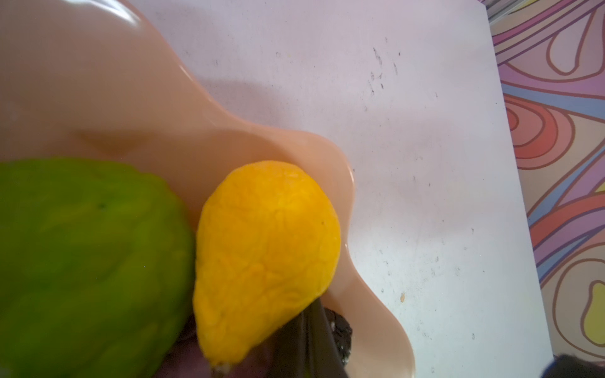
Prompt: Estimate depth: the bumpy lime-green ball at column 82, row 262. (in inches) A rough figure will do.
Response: 2 inches.

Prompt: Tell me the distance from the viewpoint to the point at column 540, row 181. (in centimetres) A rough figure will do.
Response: 38 centimetres.

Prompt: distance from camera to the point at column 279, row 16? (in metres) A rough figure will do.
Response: 0.17 metres.

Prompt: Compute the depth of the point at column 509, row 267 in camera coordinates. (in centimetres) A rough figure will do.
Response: 30 centimetres.

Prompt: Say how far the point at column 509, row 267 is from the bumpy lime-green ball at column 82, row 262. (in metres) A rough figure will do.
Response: 0.44 metres.

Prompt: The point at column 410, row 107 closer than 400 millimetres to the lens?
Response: Yes.

